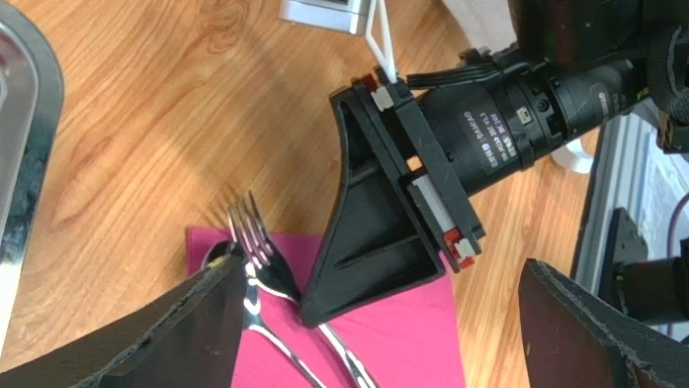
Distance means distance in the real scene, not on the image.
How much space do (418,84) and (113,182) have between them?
14.5cm

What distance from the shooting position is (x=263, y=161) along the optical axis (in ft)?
1.157

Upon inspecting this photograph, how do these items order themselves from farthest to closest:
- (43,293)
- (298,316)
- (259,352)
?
1. (298,316)
2. (259,352)
3. (43,293)

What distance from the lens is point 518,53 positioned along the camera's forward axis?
0.289 meters

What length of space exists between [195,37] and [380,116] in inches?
4.55

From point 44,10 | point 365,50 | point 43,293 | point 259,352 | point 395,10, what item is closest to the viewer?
point 43,293

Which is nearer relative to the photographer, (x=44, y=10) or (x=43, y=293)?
(x=43, y=293)

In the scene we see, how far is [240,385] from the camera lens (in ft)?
1.012

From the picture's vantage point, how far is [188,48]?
336 mm

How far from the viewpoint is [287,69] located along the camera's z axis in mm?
382

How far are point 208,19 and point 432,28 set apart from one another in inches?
8.43

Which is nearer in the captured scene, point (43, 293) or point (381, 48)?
point (43, 293)

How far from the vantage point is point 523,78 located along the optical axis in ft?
0.953

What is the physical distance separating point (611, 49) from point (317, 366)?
0.214 meters

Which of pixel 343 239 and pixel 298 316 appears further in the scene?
pixel 298 316

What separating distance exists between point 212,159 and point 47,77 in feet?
0.285

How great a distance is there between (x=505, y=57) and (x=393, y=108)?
0.198 ft

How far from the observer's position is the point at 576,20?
0.781ft

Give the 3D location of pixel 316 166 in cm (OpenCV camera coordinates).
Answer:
(-1.6, -1.6, 38.0)

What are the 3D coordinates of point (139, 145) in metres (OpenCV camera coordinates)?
(-0.094, -0.023, 0.303)

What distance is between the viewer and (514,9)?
0.830ft

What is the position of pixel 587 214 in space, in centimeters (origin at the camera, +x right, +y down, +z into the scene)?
(24.4, 2.0, 63.0)

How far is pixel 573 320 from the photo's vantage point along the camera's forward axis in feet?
0.341
